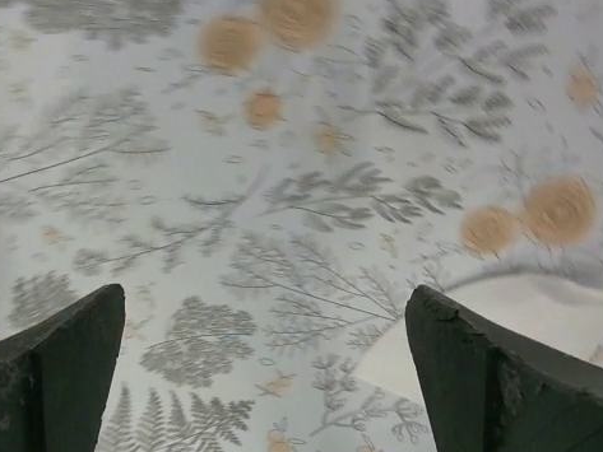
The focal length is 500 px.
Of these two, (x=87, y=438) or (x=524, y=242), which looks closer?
(x=87, y=438)

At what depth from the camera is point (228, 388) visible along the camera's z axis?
1.006 feet

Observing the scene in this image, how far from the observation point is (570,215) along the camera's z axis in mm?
289

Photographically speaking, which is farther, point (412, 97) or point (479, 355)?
point (412, 97)

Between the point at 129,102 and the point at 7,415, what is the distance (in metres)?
0.22

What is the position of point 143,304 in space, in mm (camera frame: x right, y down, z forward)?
(-96, 48, 296)

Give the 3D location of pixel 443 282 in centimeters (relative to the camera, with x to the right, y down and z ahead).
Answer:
(8.2, 3.3, 29.5)

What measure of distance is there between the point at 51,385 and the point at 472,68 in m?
0.25

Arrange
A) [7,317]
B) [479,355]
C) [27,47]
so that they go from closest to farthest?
1. [479,355]
2. [27,47]
3. [7,317]

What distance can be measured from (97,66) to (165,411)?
8.33 inches

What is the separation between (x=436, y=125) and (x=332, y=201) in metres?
0.07

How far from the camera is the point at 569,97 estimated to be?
27.7 cm

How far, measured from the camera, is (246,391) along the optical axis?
1.006 feet

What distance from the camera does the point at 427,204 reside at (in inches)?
11.28

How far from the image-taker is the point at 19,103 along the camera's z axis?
0.27m

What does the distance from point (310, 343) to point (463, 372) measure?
197 mm

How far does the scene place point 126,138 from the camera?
0.28 meters

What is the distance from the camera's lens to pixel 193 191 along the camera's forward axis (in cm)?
28.4

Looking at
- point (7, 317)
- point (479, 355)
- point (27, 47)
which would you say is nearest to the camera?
point (479, 355)

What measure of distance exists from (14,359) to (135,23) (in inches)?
8.93

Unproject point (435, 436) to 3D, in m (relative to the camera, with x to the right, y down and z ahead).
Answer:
(0.034, 0.054, 0.128)

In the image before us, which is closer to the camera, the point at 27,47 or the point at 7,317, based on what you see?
the point at 27,47

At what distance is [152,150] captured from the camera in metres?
0.28
